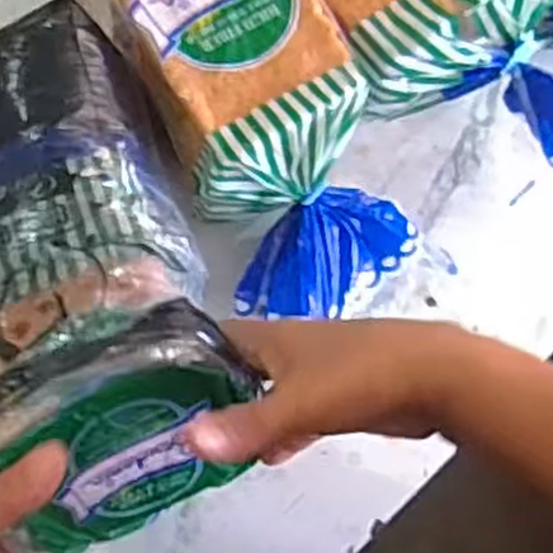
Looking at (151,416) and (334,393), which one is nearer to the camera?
(334,393)

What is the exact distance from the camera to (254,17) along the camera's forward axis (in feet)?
1.794

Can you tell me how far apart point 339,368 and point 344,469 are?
0.221 m

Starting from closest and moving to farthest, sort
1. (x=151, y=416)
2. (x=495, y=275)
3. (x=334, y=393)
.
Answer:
1. (x=334, y=393)
2. (x=151, y=416)
3. (x=495, y=275)

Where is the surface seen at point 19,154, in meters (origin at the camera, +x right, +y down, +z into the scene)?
(-0.145, -0.069, 0.497)

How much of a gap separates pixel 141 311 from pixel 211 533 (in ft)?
0.681

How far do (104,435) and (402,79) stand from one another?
0.296m

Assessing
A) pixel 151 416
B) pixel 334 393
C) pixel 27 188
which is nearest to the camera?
pixel 334 393

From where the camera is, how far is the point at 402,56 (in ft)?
1.821

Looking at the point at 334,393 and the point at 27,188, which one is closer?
the point at 334,393

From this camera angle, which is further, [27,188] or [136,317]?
[27,188]

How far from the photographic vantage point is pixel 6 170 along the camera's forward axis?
49.1 centimetres

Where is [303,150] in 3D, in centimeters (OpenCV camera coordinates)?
(1.5, -7.5, 54.4)

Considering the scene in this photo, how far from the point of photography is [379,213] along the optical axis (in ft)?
1.959

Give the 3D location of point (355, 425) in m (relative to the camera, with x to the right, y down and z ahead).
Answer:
(0.032, 0.062, 0.384)

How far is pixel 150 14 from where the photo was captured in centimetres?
53.8

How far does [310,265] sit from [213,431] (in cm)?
22.2

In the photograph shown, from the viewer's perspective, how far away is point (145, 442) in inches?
17.15

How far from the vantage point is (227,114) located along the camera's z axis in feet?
1.727

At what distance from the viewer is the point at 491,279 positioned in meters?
0.629

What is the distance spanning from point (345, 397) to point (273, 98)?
219 millimetres

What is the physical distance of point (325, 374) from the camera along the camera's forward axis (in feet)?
1.250

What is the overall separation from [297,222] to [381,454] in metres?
0.158
